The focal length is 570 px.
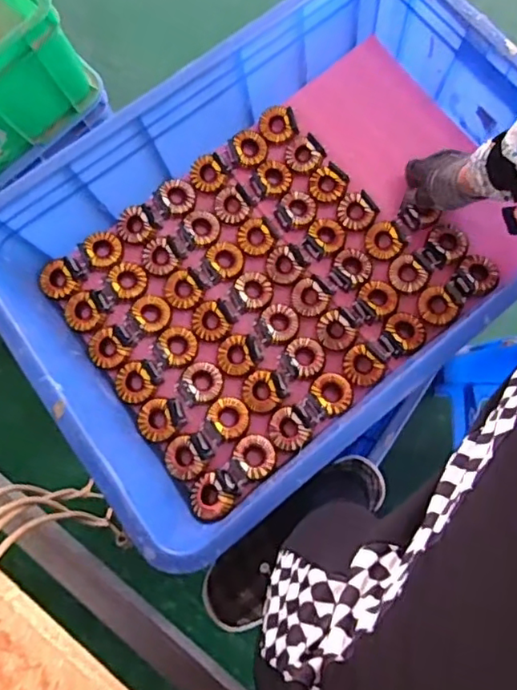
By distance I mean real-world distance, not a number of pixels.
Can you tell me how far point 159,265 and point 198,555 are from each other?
0.35 meters

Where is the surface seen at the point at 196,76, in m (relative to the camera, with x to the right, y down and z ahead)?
(-0.066, -0.301, 0.599)

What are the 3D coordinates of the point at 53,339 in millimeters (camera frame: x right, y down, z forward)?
(-220, -16, 651)

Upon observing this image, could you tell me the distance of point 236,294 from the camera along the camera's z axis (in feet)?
2.32

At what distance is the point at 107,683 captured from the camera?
277 millimetres

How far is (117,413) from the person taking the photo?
26.51 inches

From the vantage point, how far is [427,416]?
92.3 cm

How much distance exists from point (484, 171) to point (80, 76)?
633 mm

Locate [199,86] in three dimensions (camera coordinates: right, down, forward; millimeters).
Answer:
(-64, -298, 615)

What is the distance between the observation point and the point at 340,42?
0.72 metres

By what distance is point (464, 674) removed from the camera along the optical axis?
304 mm

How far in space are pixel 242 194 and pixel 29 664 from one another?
0.55 m

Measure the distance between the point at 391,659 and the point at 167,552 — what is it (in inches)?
10.38

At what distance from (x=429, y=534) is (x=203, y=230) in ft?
1.62

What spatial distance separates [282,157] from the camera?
2.419 feet

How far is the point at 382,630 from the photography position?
31.4cm

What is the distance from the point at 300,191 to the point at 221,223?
110 mm

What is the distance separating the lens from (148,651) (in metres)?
0.79
